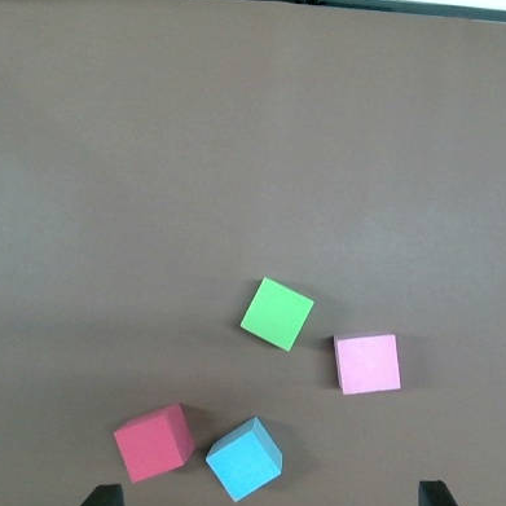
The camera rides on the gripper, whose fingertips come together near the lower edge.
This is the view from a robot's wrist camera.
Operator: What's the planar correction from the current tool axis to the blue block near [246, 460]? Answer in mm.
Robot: 50 millimeters to the left and 148 millimeters down
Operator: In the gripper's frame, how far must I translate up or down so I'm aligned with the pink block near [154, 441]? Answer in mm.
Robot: 129 millimeters down
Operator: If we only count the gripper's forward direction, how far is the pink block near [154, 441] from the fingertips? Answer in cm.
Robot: Approx. 36.6 centimeters
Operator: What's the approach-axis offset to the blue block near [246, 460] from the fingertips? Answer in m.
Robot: Approx. 0.362 meters
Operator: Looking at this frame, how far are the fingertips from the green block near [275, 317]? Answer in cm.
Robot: Approx. 37.5 centimeters
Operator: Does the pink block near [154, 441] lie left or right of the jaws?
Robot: Left
